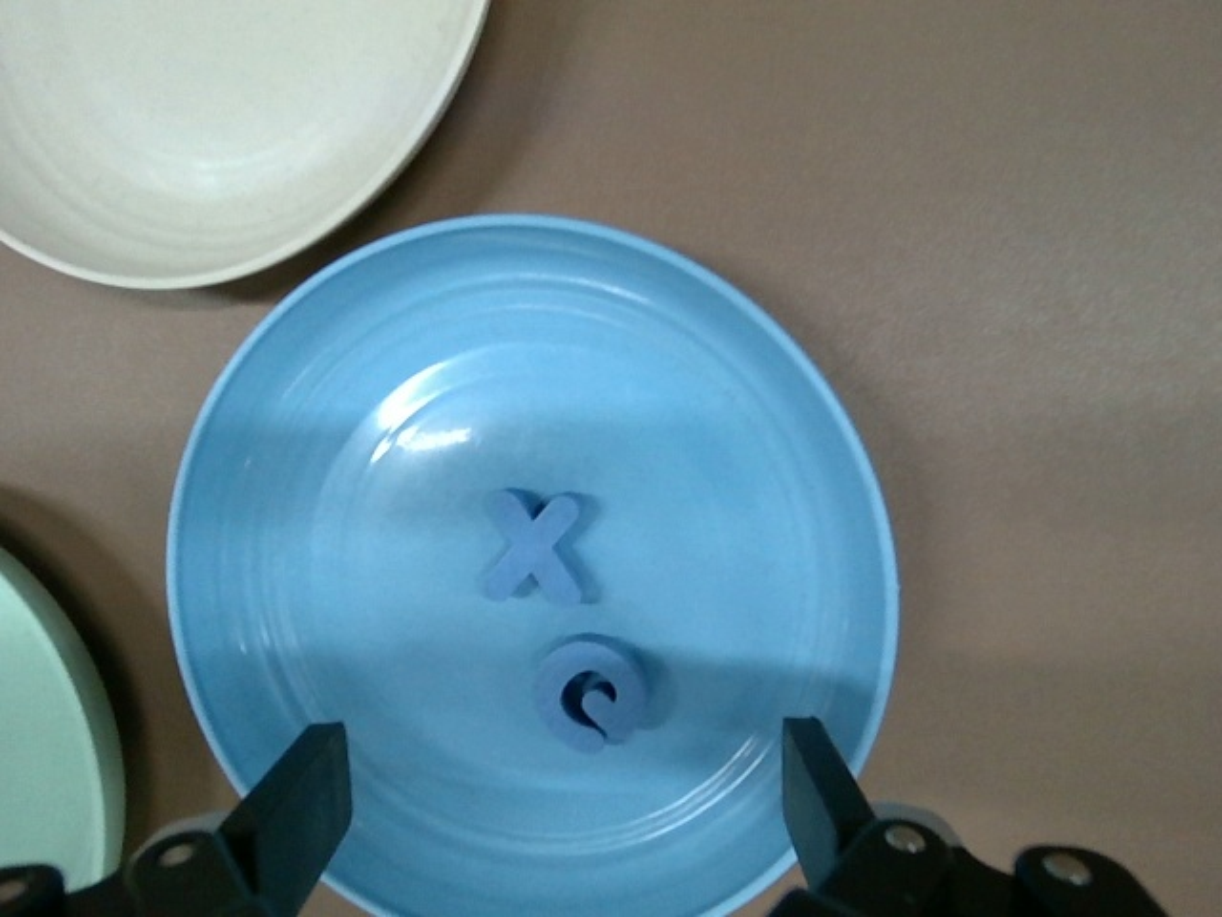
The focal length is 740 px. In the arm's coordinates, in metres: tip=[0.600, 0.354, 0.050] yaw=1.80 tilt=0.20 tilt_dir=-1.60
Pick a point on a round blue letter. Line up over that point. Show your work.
Round blue letter: at (596, 694)
Where the gripper would land: (603, 669)
Offset right in the image ≈ -0.002 m
Offset up in the image ≈ -0.007 m
Image right, in the arm's axes = (cos(yaw), sin(yaw)) = (cos(1.80), sin(1.80)) = (-0.227, 0.974)
Image up, in the arm's axes = (-sin(yaw), cos(yaw)) = (-0.974, -0.227)
Move = offset right · image right + offset up · image up = -0.002 · (-0.227, 0.974) + (-0.007) · (-0.974, -0.227) = (0.007, 0.000) m
New position = tip + move = (0.600, 0.354) + (0.007, 0.000) = (0.607, 0.354) m
Distance to move = √(0.007² + 0.000²) = 0.007 m
Lined up before the move (within 0.02 m)? 0.007 < 0.02, so yes
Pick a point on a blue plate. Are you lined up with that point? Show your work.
Blue plate: at (289, 575)
Where the gripper would land: (603, 669)
Offset right in the image ≈ -0.094 m
Offset up in the image ≈ 0.024 m
Image right, in the arm's axes = (cos(yaw), sin(yaw)) = (cos(1.80), sin(1.80)) = (-0.227, 0.974)
Image up, in the arm's axes = (-sin(yaw), cos(yaw)) = (-0.974, -0.227)
Move = offset right · image right + offset up · image up = -0.094 · (-0.227, 0.974) + 0.024 · (-0.974, -0.227) = (-0.002, -0.097) m
New position = tip + move = (0.600, 0.354) + (-0.002, -0.097) = (0.598, 0.257) m
Distance to move = √((-0.002)² + (-0.097)²) = 0.097 m
Lined up (within 0.02 m)? 0.097 ≥ 0.02, so no
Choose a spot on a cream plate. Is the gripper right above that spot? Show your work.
Cream plate: at (212, 115)
Where the gripper would land: (603, 669)
Offset right in the image ≈ -0.115 m
Offset up in the image ≈ 0.159 m
Image right, in the arm's axes = (cos(yaw), sin(yaw)) = (cos(1.80), sin(1.80)) = (-0.227, 0.974)
Image up, in the arm's axes = (-sin(yaw), cos(yaw)) = (-0.974, -0.227)
Move = offset right · image right + offset up · image up = -0.115 · (-0.227, 0.974) + 0.159 · (-0.974, -0.227) = (-0.129, -0.148) m
New position = tip + move = (0.600, 0.354) + (-0.129, -0.148) = (0.471, 0.206) m
Distance to move = √((-0.129)² + (-0.148)²) = 0.196 m
Lined up (within 0.02 m)? 0.196 ≥ 0.02, so no
